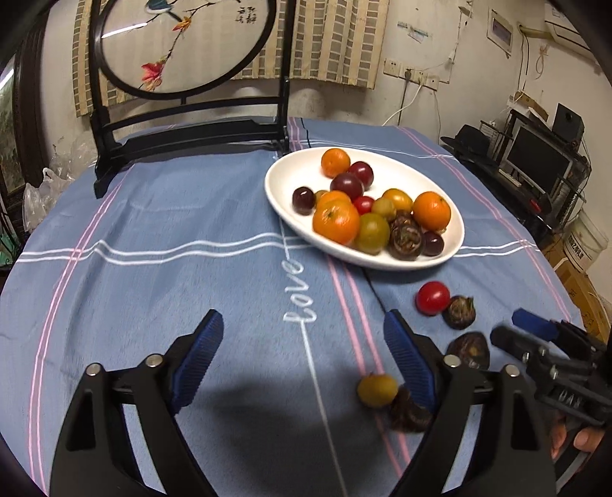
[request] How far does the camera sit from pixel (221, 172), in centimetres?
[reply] Roughly 33.5 centimetres
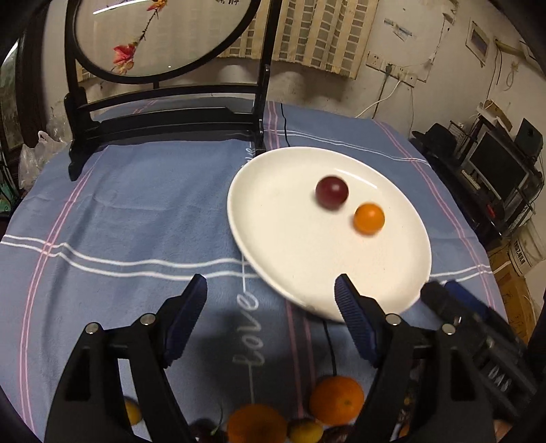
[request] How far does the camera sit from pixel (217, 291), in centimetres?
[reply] Roughly 17.6 centimetres
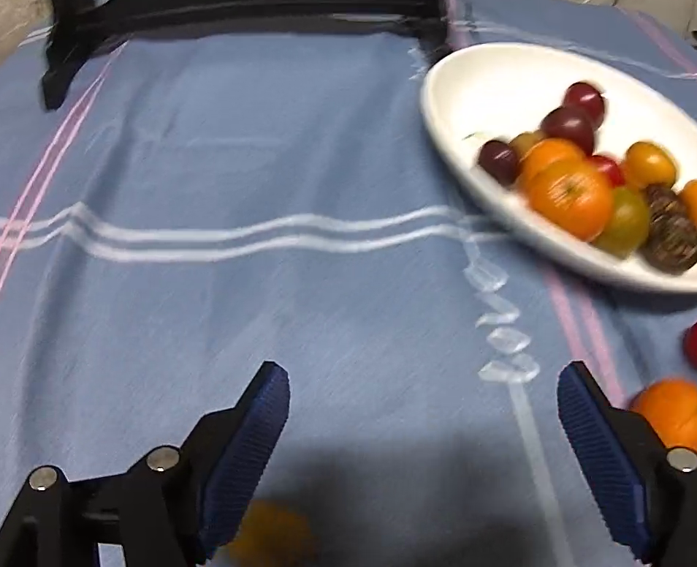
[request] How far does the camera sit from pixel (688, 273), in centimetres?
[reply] Roughly 21.2 centimetres
